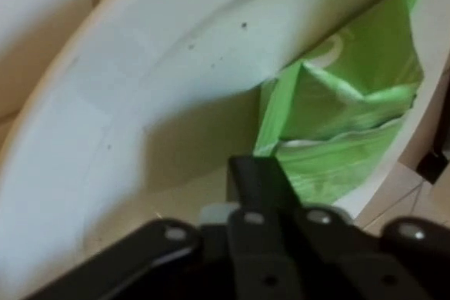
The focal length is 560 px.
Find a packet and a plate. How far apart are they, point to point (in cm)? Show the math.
Packet: pixel (342, 109), depth ≈ 18.8 cm
Plate: pixel (90, 97), depth ≈ 14.2 cm
Offset across the image ≈ 7.9 cm
Depth offset = 18.8 − 14.2 = 4.6 cm
Total distance = √(offset across the image² + depth offset²) = √(7.9² + 4.6²) = 9.1 cm
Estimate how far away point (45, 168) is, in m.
0.146
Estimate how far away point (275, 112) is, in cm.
19.1
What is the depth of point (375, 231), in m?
0.394
